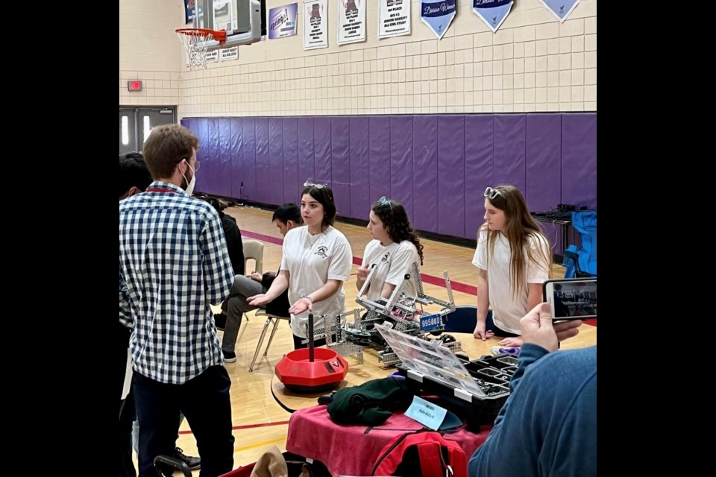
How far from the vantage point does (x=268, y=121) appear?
16797 millimetres

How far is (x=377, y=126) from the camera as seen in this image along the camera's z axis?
13789 mm

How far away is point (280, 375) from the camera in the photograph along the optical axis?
354 cm

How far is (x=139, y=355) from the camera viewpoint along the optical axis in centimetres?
317

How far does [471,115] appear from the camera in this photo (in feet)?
38.9

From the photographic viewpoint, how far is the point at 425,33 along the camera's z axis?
41.6 ft

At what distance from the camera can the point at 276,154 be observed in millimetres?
16719

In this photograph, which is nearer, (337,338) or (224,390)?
(224,390)

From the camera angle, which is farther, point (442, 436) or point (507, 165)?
point (507, 165)

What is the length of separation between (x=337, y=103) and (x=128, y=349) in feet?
39.0

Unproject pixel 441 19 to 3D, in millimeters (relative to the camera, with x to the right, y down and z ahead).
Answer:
(1333, -3508, 12281)

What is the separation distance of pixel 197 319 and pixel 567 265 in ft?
24.3

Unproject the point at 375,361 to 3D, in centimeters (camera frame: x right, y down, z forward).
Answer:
(9, 63, 394)

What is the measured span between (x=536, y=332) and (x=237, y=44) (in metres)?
11.9

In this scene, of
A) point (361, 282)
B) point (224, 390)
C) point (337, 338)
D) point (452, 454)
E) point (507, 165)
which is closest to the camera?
point (452, 454)

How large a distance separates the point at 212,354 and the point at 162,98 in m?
17.8

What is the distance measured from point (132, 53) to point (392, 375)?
57.6ft

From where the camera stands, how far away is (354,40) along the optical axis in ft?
46.6

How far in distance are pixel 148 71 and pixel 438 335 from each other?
55.4 feet

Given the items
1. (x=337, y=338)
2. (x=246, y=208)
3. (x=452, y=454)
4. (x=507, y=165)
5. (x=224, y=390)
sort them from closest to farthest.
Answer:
(x=452, y=454), (x=224, y=390), (x=337, y=338), (x=507, y=165), (x=246, y=208)

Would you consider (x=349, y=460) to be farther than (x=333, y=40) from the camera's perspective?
No

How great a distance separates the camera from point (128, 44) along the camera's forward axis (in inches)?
747

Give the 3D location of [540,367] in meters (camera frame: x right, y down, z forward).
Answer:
(0.36, 0.26, 1.53)
